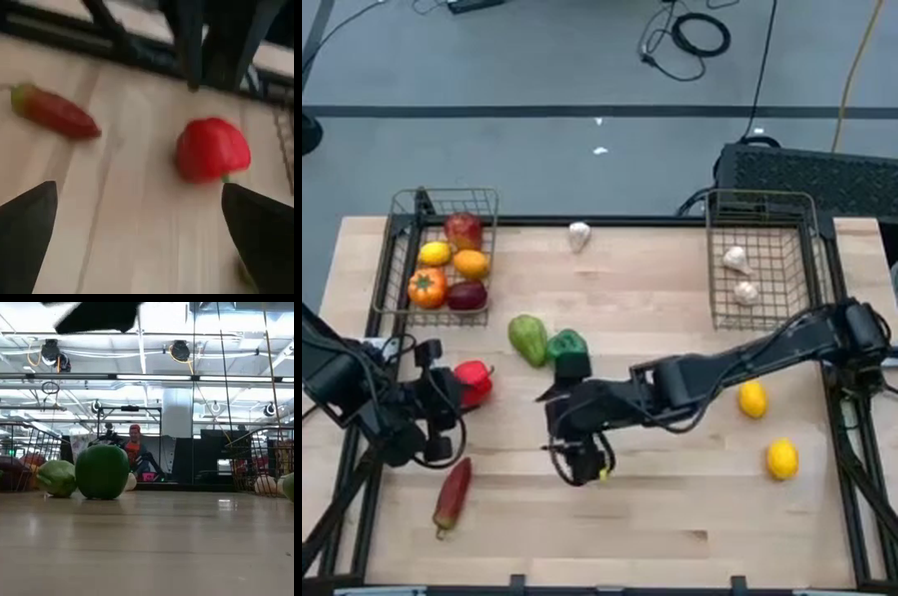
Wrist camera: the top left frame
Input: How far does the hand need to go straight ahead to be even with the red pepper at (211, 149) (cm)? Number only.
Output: 17.6
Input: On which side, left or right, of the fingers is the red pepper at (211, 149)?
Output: right
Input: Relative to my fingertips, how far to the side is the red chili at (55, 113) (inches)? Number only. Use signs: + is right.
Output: -3.4
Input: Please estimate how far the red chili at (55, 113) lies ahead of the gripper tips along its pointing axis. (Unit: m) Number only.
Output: 0.221
